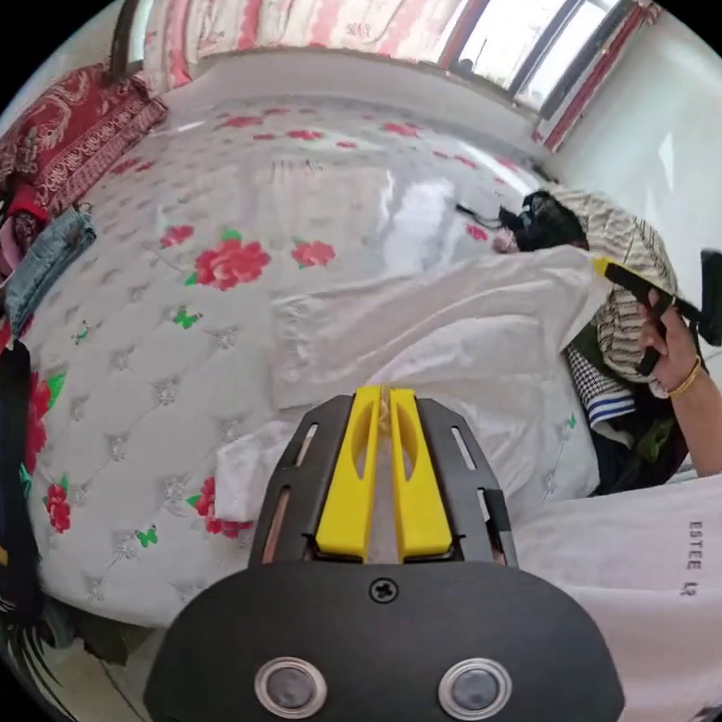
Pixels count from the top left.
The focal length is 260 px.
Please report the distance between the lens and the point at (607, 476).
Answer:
456 mm or so.
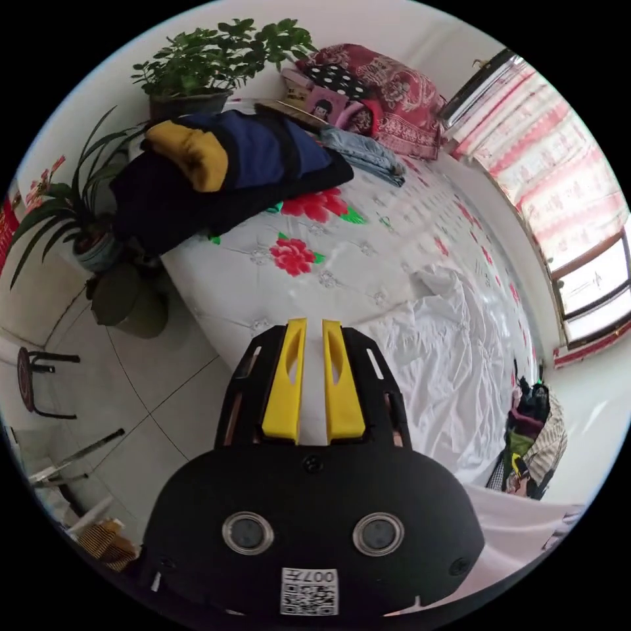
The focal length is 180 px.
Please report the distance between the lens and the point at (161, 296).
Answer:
1018 mm or so.
